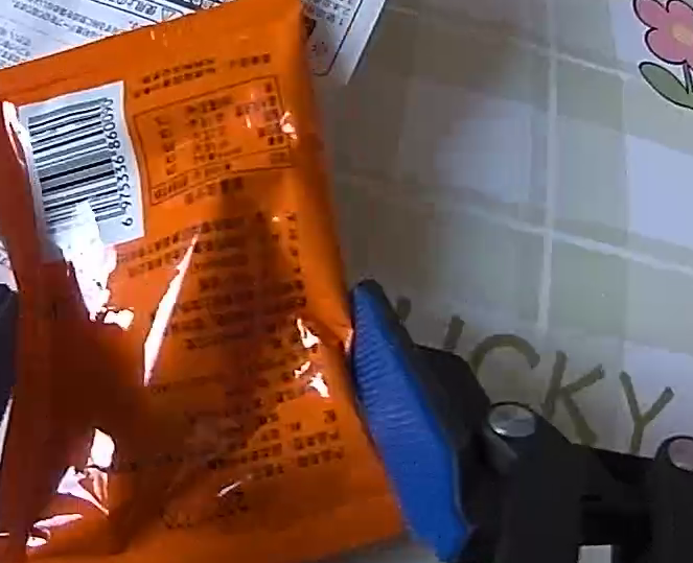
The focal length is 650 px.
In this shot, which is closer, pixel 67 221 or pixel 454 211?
pixel 67 221

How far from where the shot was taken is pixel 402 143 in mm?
158

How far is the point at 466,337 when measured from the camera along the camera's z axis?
141 mm

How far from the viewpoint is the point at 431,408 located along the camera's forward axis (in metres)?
0.092

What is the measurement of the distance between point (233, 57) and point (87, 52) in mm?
32

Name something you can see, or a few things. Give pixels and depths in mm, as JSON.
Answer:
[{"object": "counter", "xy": [655, 200], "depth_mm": 163}, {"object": "orange packet", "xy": [175, 283], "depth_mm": 112}]

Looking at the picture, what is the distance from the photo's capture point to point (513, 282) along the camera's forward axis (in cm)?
14.8

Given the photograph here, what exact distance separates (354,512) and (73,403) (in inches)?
2.15

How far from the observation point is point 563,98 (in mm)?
172

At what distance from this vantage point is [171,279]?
0.367ft

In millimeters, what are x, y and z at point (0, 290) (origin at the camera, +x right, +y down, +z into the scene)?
(-60, 4, 102)

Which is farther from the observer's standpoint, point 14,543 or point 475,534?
point 14,543

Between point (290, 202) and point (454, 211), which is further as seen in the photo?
point (454, 211)

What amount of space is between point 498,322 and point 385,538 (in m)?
0.053

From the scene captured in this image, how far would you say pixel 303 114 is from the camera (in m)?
0.120

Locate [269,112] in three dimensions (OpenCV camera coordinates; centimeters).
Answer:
(-1.4, -3.2, 11.8)

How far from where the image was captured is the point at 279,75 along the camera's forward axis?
12.0 centimetres
